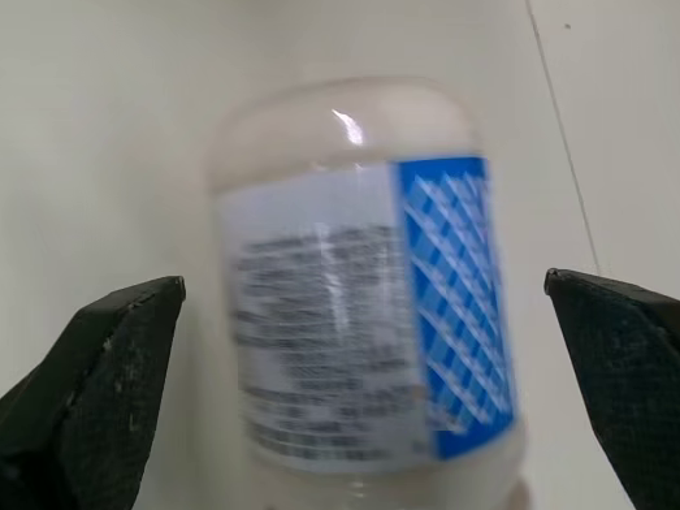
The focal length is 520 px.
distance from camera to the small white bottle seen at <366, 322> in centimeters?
approx. 7.5 cm
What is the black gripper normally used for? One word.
Grasping
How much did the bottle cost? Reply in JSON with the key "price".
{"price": "can't tell from the photo"}
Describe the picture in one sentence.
A blurry, whitish bottle with a white and blue label is seen between two black gripper fingers against a pale surface.
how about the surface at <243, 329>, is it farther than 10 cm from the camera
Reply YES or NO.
NO
